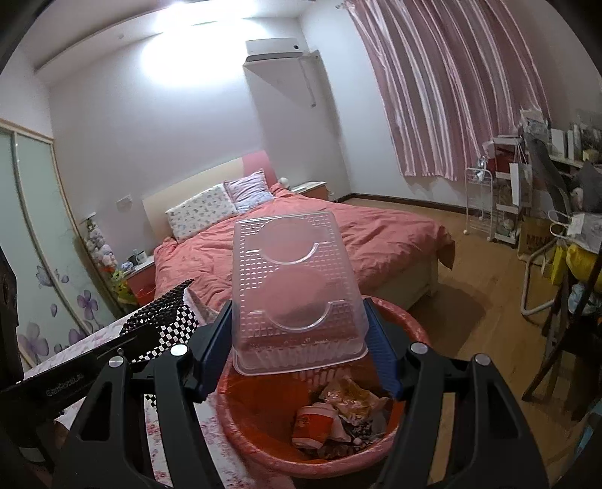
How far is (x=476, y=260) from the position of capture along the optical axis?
4.163 feet

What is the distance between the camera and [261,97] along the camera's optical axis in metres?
2.35

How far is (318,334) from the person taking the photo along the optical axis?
10.6 cm

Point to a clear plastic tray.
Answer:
[297,286]

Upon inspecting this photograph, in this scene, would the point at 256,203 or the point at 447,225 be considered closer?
the point at 447,225

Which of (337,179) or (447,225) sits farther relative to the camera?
(337,179)

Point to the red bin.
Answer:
[263, 448]

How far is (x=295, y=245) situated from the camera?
13.5cm

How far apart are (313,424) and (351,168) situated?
3.14 metres

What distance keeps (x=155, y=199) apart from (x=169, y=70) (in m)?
1.50

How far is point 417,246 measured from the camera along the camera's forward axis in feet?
3.00

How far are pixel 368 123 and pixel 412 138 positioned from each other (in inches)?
26.10

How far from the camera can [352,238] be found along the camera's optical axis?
3.498 feet

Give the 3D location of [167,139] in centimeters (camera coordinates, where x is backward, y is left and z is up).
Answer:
(-196.9, 139.0, 111.6)

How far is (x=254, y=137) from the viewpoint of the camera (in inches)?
95.97

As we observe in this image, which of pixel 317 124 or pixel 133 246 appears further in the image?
pixel 317 124

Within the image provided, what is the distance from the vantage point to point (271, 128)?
2.51m

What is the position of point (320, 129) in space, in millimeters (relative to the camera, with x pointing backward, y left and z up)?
(-2817, -260, 1542)

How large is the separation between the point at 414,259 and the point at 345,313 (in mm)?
918
